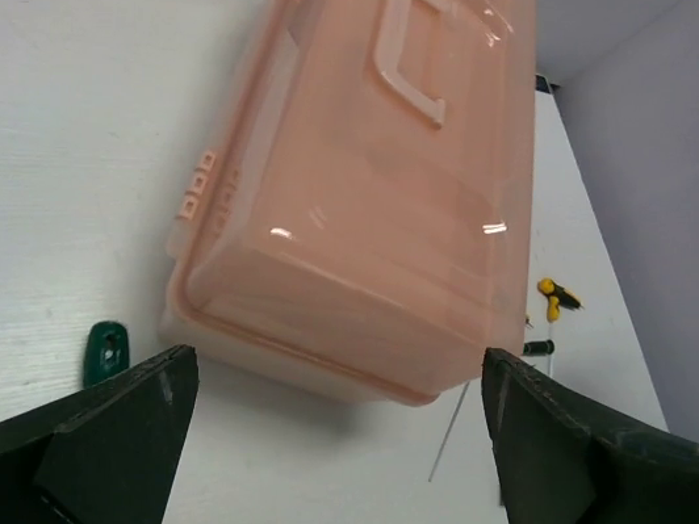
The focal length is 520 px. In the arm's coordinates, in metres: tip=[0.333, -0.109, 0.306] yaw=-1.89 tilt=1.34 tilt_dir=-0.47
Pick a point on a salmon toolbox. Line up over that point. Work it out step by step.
Salmon toolbox: at (365, 204)
Spot straight below the gripper: (132, 455)
Error right in the image ~ 0.068 m
Error up in the image ~ 0.127 m
Image right, in the arm's axes = (cos(yaw), sin(yaw)) = (cos(-1.89), sin(-1.89)) = (-0.314, -0.949)
Image up, in the arm's axes = (-sin(yaw), cos(yaw)) = (0.949, -0.314)
Move = error right * image right + error up * image up = 0.068 * (-0.314, -0.949) + 0.127 * (0.949, -0.314) = (0.099, -0.104) m
Goal = tip + move = (0.333, -0.109) + (0.099, -0.104) = (0.432, -0.213) m
Distance to move = sqrt(0.099**2 + (-0.104)**2) = 0.144 m
Already lined up (within 0.02 m)? 0.144 >= 0.02, so no
